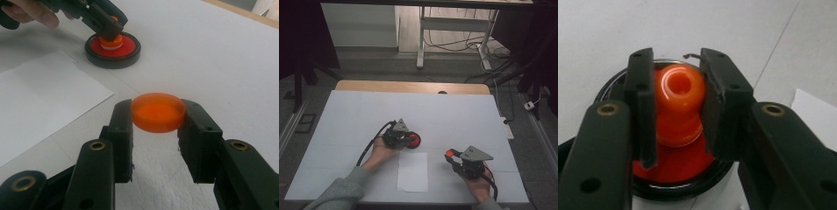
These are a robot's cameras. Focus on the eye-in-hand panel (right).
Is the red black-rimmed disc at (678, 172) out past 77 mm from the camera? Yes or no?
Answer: Yes
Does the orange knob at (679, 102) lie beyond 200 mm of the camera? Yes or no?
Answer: No
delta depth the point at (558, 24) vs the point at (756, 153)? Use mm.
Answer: Roughly 74 mm
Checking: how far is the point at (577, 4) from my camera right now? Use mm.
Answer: Roughly 158 mm
